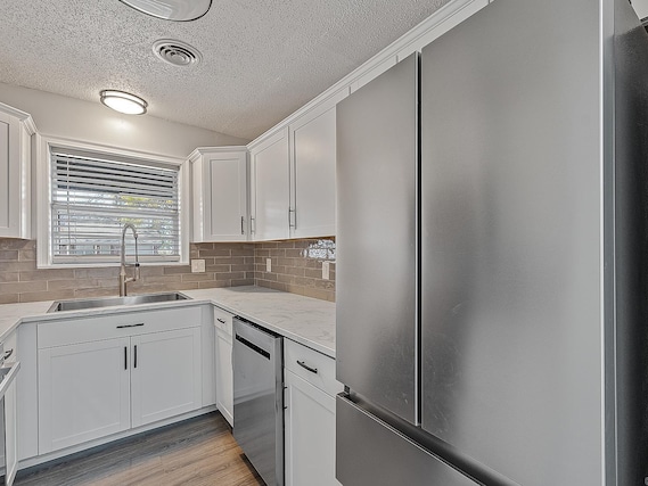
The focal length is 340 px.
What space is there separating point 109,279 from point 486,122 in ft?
9.49

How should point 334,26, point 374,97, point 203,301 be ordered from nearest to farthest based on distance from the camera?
point 374,97, point 334,26, point 203,301

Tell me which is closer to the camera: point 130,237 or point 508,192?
point 508,192

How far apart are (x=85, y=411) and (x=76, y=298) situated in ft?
2.83

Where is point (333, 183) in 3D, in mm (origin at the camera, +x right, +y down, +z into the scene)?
(50, -321, 1827)

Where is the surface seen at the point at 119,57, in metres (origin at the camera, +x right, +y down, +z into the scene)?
(-1.17, -1.06, 1.94)

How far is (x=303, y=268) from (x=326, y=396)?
1486mm

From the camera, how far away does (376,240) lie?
0.92m

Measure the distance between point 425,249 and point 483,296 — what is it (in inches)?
6.6

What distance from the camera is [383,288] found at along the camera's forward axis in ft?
2.94

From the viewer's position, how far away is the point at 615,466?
51 centimetres

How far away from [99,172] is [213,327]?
1548 millimetres

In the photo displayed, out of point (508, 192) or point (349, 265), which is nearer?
point (508, 192)

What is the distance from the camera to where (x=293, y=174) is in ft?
7.20

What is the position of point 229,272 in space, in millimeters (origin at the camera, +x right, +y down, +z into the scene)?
(-913, 286, 3267)

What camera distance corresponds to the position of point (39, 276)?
240cm

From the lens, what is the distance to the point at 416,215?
0.80m

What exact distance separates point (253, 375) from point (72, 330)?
1159 mm

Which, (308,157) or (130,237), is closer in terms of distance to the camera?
(308,157)

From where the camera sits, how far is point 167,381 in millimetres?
2312

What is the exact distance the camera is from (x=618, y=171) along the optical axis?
0.52 metres

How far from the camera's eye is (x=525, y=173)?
59 centimetres

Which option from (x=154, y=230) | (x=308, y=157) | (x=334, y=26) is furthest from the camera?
(x=154, y=230)
